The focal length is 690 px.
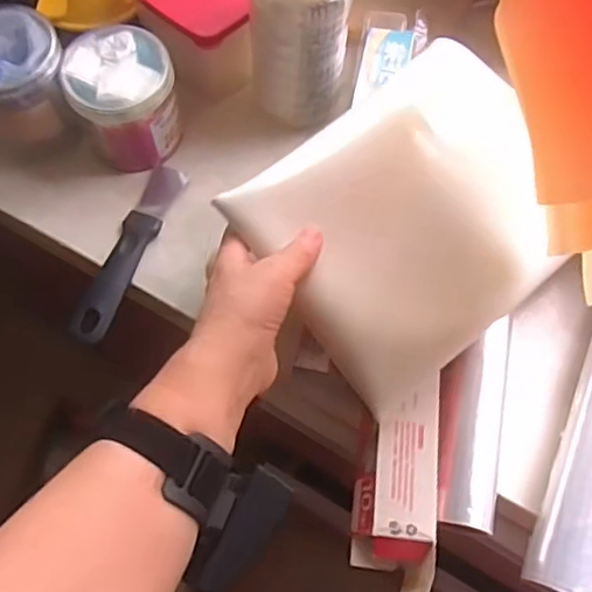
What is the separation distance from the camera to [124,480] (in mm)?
322

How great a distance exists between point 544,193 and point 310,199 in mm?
155

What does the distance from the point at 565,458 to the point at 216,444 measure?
254 millimetres

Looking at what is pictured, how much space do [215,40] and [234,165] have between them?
111 mm

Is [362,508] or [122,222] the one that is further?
[122,222]

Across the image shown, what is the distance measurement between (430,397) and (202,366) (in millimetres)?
183

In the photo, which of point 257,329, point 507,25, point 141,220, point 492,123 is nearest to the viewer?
point 257,329

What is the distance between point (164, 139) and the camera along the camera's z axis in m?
0.572

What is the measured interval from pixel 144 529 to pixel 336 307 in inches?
7.58

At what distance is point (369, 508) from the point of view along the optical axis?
0.461m

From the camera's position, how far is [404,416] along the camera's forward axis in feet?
1.560

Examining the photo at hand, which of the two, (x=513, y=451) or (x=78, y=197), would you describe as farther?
(x=78, y=197)

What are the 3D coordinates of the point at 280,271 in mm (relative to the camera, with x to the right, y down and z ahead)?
(-9, -15, 412)

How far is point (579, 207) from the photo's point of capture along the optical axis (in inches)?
16.17

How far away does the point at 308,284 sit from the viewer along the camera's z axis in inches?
17.62

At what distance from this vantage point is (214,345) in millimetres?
375

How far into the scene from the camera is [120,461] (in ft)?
1.071

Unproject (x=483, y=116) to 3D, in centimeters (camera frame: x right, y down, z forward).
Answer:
(13.9, -13.3, 50.3)

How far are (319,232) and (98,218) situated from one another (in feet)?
0.717

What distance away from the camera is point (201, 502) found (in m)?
0.341

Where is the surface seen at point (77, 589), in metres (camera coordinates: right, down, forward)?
(-0.089, 0.119, 0.291)

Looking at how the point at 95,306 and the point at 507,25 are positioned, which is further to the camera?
the point at 95,306

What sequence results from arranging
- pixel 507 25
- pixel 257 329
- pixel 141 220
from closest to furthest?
1. pixel 257 329
2. pixel 507 25
3. pixel 141 220
